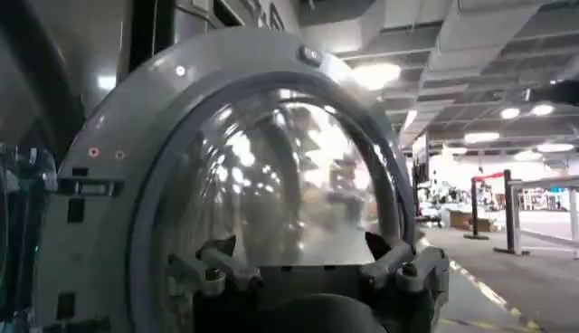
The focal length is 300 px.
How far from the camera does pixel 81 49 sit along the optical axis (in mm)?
287

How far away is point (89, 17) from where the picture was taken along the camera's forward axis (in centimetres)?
29.9

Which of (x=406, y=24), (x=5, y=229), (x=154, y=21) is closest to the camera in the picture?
(x=5, y=229)

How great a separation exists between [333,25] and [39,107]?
559.3 cm

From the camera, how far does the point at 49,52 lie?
0.255 m

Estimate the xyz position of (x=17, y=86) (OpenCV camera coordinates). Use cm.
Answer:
(-22.3, -6.9, 24.3)

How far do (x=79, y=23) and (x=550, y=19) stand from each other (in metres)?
7.000

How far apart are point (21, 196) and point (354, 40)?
20.032ft

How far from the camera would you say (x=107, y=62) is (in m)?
0.316

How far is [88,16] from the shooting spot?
29.7 centimetres

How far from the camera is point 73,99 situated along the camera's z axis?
0.907 ft

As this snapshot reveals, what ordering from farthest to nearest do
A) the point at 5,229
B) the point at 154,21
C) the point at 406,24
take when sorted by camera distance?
the point at 406,24 → the point at 154,21 → the point at 5,229

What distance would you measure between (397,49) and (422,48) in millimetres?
486

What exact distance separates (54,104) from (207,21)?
0.953 feet

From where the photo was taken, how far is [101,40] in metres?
0.311

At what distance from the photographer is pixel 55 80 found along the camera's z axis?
26.3cm

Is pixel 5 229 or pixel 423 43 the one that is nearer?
pixel 5 229

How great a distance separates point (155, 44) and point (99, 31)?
0.113 meters

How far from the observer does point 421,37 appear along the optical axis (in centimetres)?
600.8

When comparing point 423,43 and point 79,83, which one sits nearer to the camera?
point 79,83

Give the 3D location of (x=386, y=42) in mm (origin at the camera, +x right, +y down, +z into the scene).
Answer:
(2005, -2649, 6185)

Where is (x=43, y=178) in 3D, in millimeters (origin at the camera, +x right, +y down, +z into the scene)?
(-215, 7, 258)
